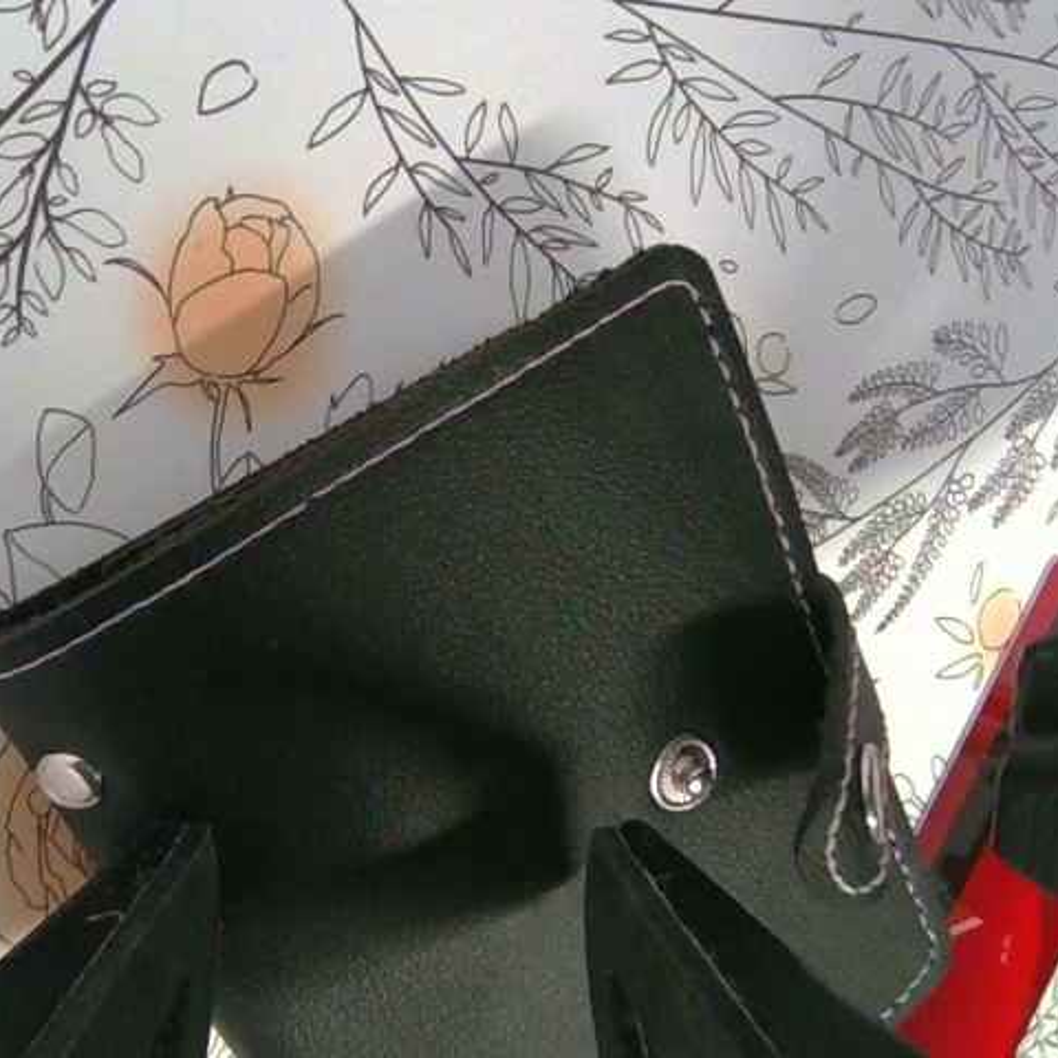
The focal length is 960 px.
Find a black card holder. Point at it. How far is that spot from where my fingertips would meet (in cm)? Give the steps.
Where the fingertips would meet: pixel (406, 871), depth ≈ 9.5 cm
Black card holder: pixel (380, 671), depth ≈ 9.4 cm
Forward = object depth - fingertip depth = 9.4 - 9.5 = -0.1 cm
Right of the fingertips ≈ -0.3 cm
Down from the fingertips ≈ -2.0 cm
Total distance = sqrt(forward^2 + right^2 + down^2) = sqrt((-0.1)^2 + (-0.3)^2 + (-2.0)^2) = 2.0 cm
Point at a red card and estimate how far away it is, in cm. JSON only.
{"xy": [1010, 926], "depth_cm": 16.8}
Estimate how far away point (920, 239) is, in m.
0.137
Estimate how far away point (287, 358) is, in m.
0.101
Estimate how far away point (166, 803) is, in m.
0.091
